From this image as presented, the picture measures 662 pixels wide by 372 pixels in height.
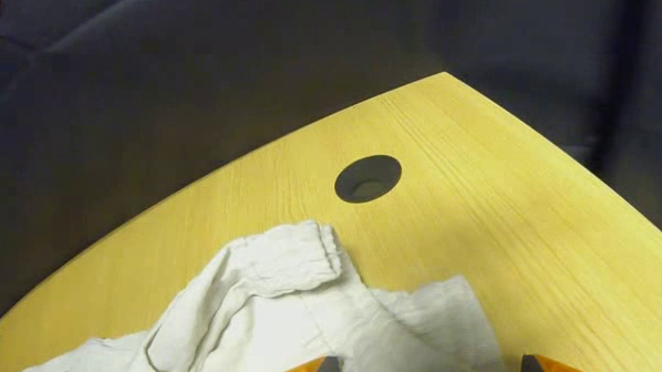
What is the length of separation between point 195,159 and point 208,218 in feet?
0.285

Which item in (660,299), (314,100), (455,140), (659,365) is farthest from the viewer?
(314,100)

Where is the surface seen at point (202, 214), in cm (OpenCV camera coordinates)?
(-15.5, 3.4, 40.2)

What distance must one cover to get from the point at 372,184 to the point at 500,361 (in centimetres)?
21.0

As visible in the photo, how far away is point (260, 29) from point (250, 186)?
0.193 meters

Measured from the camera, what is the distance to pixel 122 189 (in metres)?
0.399

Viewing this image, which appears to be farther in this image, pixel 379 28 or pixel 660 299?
pixel 379 28

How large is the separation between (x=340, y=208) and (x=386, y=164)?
6.8 cm

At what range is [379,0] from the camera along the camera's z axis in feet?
1.101

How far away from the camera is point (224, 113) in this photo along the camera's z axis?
1.267ft

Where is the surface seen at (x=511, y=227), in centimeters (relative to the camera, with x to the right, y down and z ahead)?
(13.1, 3.4, 23.1)

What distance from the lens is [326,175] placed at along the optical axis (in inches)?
14.13

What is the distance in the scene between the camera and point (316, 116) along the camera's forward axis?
0.438 metres

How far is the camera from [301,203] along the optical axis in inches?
13.52

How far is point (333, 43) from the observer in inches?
14.38

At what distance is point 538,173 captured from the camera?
0.261 metres

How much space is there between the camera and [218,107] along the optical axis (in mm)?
379

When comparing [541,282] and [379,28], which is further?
[379,28]

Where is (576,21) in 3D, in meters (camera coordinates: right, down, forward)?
(0.314, -0.275, 0.354)

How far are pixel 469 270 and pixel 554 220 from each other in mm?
79

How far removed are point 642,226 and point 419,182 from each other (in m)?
0.192

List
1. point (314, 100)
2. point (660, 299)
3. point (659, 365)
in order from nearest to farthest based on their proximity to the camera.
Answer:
point (659, 365), point (660, 299), point (314, 100)

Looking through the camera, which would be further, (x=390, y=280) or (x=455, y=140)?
(x=455, y=140)
